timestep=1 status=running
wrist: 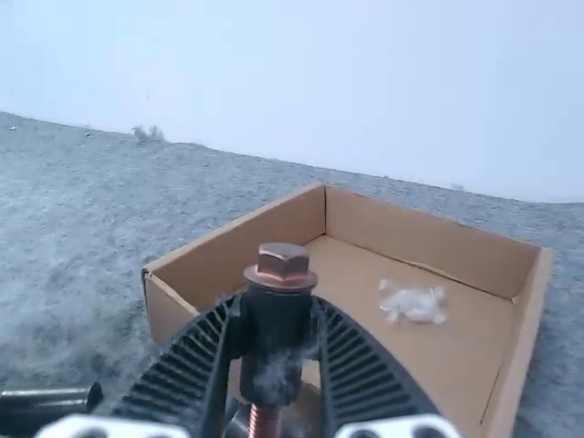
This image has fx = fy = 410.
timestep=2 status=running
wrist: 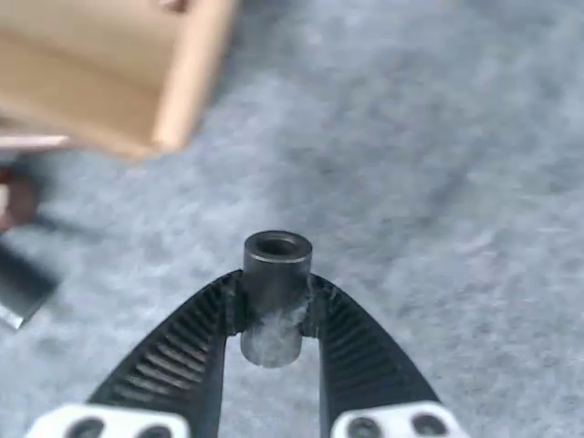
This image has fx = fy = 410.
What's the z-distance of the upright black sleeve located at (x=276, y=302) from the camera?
~10.7cm
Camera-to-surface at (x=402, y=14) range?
~11.1cm
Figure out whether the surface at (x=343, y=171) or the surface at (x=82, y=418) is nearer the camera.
The surface at (x=82, y=418)
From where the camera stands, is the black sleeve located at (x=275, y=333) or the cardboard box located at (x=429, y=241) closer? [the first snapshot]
The black sleeve
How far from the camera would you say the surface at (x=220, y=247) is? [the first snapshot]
~21.7cm
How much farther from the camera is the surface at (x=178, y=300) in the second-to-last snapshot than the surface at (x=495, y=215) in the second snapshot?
3.6cm
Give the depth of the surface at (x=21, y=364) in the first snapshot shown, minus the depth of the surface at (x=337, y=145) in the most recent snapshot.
6.3cm
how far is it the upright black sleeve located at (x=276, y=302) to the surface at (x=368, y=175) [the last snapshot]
~5.0cm
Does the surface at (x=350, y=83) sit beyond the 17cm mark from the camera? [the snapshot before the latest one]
Yes
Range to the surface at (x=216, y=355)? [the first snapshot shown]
~9.3cm
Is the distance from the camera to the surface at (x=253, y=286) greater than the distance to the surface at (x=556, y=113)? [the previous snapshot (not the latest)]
No
